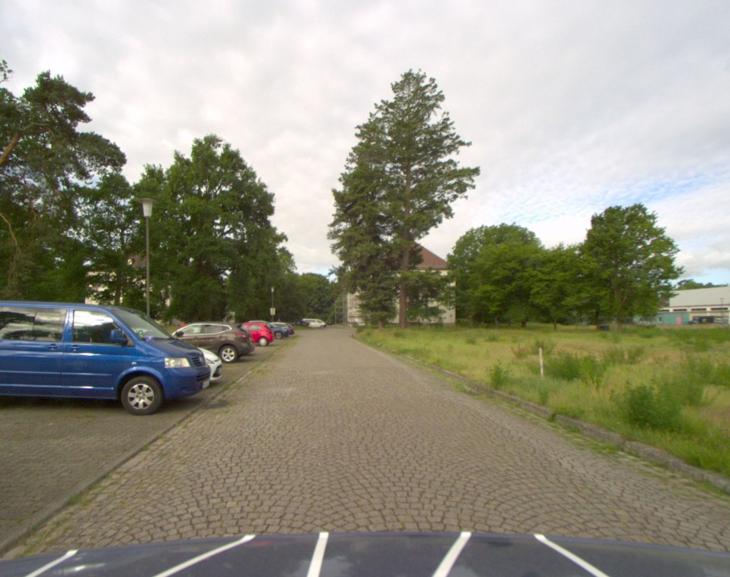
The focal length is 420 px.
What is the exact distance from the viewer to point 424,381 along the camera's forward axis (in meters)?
11.8

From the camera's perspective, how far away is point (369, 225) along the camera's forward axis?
4827 centimetres

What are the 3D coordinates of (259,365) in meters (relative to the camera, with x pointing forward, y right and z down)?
(15.78, -4.12, 2.99)

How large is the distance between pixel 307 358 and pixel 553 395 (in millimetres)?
11199

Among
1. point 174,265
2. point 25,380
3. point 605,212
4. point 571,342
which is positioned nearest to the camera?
point 25,380

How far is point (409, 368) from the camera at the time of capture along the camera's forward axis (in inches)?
574

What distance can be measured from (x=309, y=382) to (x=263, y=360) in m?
7.12

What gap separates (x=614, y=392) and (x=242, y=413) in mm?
7018

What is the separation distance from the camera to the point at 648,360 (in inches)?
631

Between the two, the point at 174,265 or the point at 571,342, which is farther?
the point at 174,265

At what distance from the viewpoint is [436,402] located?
875cm

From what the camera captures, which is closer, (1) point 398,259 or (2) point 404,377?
(2) point 404,377

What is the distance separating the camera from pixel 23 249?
28315 millimetres

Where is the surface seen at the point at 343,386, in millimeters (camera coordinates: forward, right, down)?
(10353, -563, 2463)

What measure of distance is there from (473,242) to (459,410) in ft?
226

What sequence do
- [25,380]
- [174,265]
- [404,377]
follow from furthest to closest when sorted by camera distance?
[174,265]
[404,377]
[25,380]

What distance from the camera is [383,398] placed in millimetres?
8877

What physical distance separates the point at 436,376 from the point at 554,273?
42620 mm

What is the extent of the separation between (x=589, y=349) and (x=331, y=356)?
496 inches

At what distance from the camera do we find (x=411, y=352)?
19016 millimetres

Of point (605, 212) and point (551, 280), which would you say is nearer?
point (605, 212)

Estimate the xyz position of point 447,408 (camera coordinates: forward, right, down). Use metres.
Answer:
(8.09, 1.55, 2.32)

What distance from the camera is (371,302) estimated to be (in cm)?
4883
